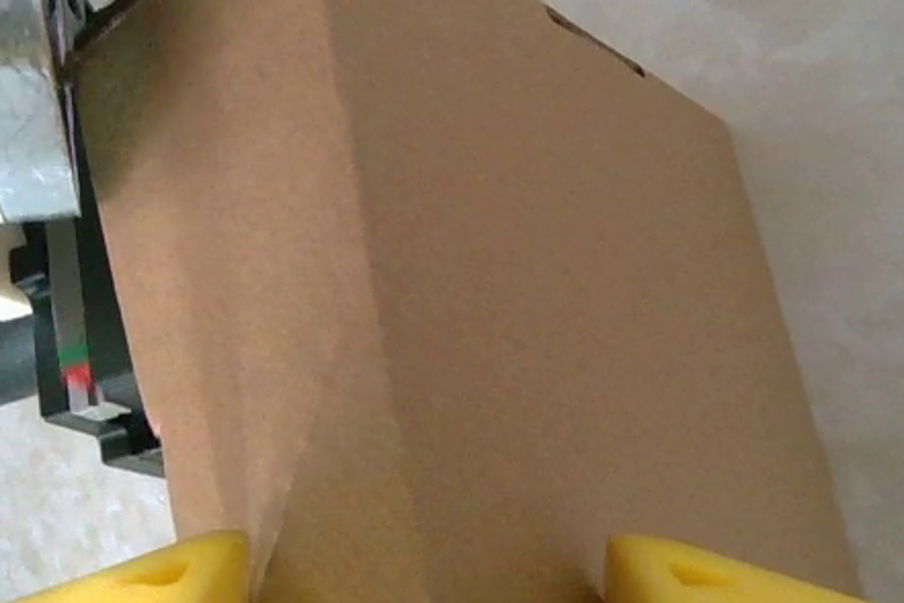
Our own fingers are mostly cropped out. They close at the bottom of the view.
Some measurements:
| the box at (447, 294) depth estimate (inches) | 3.5 |
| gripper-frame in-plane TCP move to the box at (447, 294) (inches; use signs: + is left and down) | -0.1, -1.2 |
